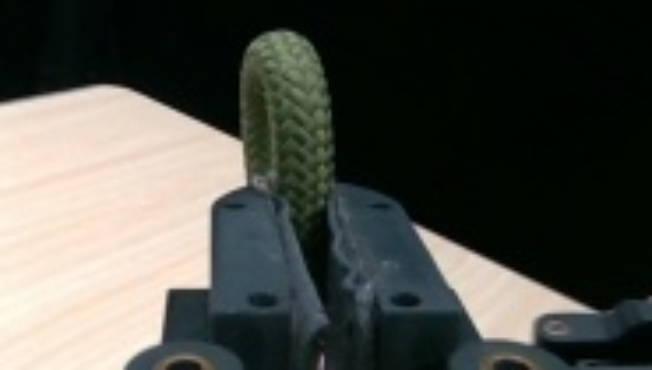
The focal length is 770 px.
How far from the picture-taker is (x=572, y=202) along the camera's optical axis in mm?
1083

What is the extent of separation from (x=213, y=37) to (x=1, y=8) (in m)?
0.394

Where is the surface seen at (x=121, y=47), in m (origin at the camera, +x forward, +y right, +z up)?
(1.403, -0.385, 0.258)

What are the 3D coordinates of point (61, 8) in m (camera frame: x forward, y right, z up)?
(1.339, -0.478, 0.319)

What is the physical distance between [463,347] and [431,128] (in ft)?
3.560

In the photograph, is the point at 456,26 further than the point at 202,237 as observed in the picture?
Yes

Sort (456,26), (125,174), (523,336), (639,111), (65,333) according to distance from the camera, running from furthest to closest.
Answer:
1. (456,26)
2. (639,111)
3. (125,174)
4. (523,336)
5. (65,333)

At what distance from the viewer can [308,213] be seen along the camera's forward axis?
11.5 centimetres

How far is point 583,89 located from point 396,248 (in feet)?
3.304

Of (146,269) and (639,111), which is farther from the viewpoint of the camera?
(639,111)

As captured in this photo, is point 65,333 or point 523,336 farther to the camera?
point 523,336

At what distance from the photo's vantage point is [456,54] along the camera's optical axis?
110.3 centimetres

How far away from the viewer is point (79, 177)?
1.702 ft

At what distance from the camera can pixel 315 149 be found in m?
0.113

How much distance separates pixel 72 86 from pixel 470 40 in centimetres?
73.6

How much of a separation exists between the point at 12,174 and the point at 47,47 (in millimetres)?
963

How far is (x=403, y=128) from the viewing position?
1169 millimetres

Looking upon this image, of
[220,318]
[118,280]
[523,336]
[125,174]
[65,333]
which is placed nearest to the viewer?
[220,318]

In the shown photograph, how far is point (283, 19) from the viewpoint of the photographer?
1220mm

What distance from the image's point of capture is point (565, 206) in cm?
108.9

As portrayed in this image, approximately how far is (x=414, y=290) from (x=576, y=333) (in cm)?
10.6

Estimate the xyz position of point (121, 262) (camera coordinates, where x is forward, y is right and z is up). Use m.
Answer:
(0.436, -0.120, -0.045)

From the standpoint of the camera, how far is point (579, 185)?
3.514 feet
